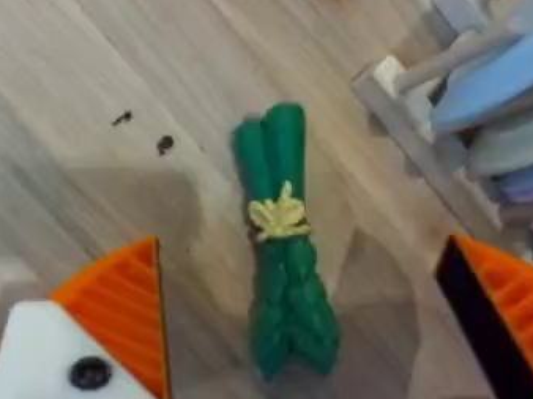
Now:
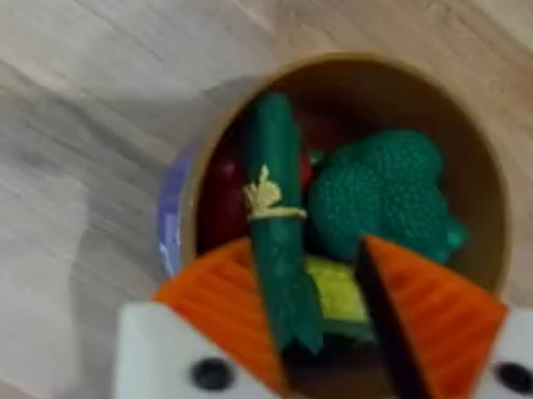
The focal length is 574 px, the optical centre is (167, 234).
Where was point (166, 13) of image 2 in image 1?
[397, 307]
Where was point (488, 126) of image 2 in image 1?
out of view
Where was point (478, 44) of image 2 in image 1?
out of view
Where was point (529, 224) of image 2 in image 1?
out of view
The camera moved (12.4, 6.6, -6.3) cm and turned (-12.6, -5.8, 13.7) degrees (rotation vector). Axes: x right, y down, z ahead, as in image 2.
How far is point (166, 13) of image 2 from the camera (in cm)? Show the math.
Same point in image 1: (397, 307)
Lens distortion: small
Corrected for the turn = (397, 307) rotated by (12.6, 5.8, -13.7) degrees = (465, 115)
Shift in x = 465 - 166 = 299 px
Pixels from centre = 465 - 167 = 298 px
Depth = (focal length * move right - pixels from centre * move ahead) / shift = (574 * 12.4 - 298 * (-6.3)) / 299 = (7117.6 - (-1877.4)) / 299 = 8995 / 299 = 30.1 cm
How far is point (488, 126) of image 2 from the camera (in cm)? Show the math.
Same point in image 1: out of view, so can't triangulate
Depth by eye: about 34.7 cm
